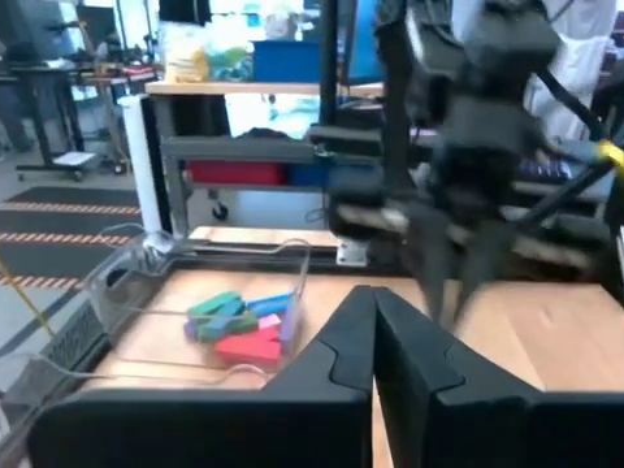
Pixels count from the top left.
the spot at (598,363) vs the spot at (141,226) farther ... the spot at (141,226)
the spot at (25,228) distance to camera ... 3005 mm
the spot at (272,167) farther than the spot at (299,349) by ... 1833 mm
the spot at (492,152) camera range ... 252 mm
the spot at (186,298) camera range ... 646 mm
